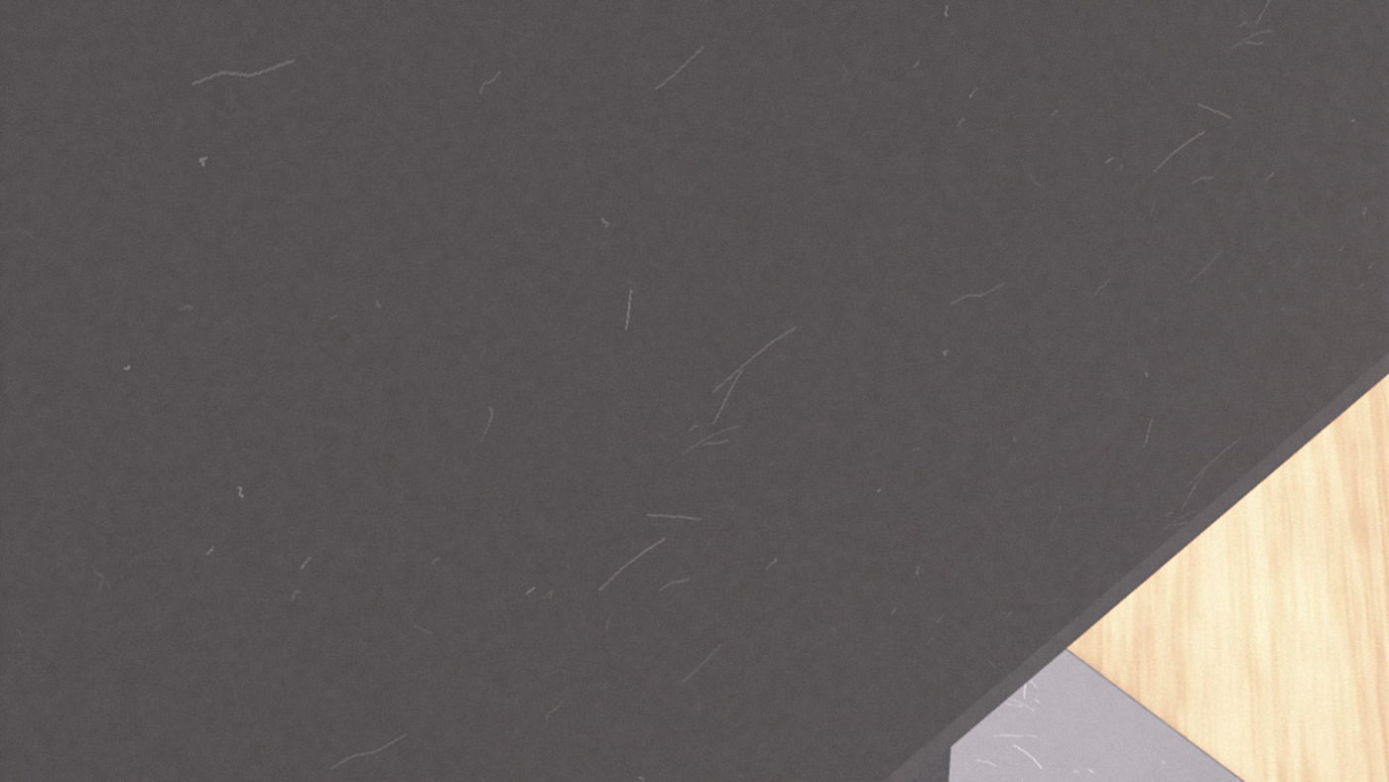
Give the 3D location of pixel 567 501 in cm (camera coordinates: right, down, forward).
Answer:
(-2.2, 1.9, 49.2)

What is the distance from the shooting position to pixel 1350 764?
0.779 m

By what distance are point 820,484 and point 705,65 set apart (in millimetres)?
126

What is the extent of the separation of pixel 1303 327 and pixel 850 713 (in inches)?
6.07

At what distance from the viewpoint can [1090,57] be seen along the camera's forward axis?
0.540m

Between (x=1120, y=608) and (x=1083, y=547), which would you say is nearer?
(x=1083, y=547)

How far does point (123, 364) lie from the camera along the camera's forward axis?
15.41 inches

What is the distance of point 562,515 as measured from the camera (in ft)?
1.618

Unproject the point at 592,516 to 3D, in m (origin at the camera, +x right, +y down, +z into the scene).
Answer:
(-0.018, 0.022, 0.501)

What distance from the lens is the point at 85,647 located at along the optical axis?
1.374 ft

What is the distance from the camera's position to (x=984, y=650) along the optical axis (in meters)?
0.655

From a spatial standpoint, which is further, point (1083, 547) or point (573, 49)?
point (1083, 547)

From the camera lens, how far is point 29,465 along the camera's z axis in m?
0.389

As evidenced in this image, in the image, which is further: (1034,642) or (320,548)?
(1034,642)

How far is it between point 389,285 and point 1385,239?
343mm

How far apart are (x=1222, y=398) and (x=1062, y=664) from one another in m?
0.139

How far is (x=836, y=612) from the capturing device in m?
0.590

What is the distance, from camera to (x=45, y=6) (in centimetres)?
34.6

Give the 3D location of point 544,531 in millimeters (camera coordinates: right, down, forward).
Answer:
(-26, 24, 492)

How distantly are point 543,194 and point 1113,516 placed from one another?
264 millimetres

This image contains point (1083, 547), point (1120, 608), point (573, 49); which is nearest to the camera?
point (573, 49)

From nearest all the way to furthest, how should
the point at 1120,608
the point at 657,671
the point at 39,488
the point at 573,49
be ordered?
the point at 39,488, the point at 573,49, the point at 657,671, the point at 1120,608

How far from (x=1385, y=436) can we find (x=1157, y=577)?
90 mm
